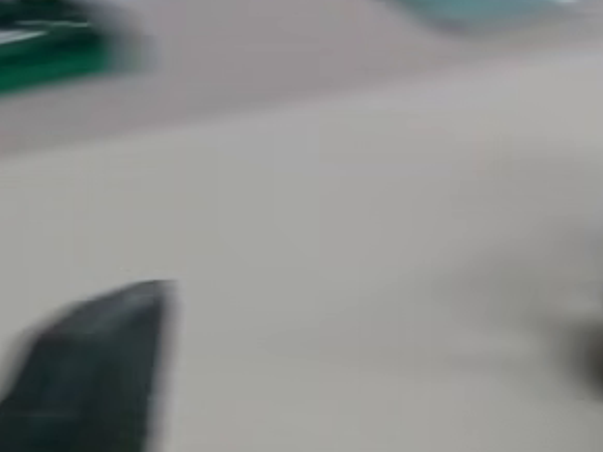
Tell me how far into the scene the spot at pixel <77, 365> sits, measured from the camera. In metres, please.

Approx. 0.075 m

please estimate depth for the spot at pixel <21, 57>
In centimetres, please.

Approx. 48.1 cm

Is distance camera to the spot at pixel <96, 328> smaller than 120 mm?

Yes

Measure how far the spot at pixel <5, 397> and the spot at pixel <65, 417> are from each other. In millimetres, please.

Approx. 8 mm

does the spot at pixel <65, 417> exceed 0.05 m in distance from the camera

Yes

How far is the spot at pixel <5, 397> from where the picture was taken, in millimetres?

Approx. 72 mm

